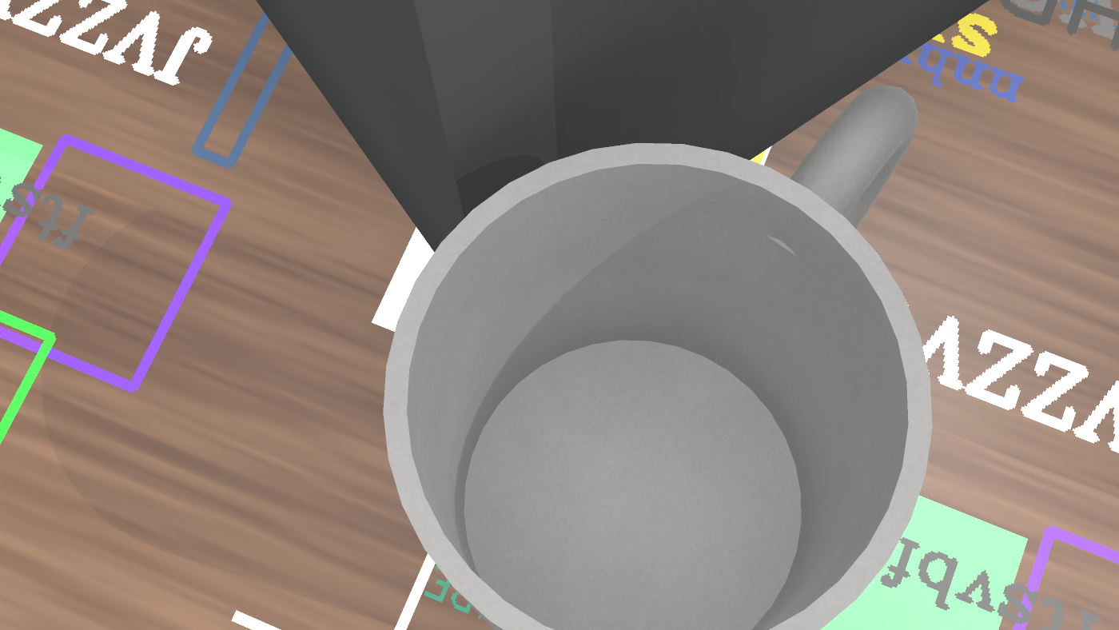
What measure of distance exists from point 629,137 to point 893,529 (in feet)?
0.279

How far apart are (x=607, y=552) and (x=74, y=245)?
0.124 meters

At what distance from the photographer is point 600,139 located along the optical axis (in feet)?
0.732

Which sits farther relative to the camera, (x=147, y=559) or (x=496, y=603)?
(x=147, y=559)

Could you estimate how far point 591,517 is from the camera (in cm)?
26.5

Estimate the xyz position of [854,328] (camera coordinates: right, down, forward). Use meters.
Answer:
(0.041, 0.002, 0.198)

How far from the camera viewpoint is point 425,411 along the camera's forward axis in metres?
0.199

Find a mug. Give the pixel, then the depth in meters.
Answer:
(666, 388), 0.271 meters

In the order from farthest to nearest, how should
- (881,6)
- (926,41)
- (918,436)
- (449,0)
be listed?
(926,41)
(881,6)
(918,436)
(449,0)

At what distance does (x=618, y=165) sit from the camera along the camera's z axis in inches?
7.39

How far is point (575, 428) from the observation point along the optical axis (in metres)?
0.269

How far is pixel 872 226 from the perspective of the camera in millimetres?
284

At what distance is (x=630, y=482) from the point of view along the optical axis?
26.6cm

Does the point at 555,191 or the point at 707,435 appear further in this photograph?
the point at 707,435

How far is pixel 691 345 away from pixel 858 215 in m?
0.042

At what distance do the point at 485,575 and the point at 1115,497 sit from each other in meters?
0.120

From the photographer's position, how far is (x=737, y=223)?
202 millimetres

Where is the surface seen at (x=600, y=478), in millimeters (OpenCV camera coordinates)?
(8, 31, 267)
